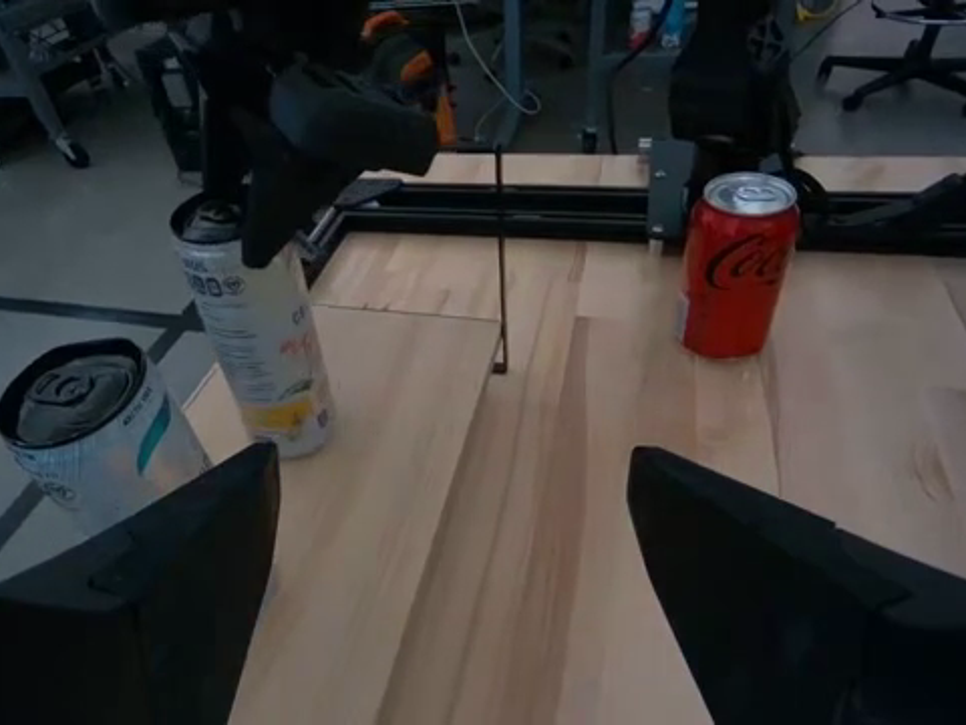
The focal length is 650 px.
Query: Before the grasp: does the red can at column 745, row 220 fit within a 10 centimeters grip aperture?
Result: yes
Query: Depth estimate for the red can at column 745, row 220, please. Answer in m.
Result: 0.402
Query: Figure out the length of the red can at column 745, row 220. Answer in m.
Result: 0.131
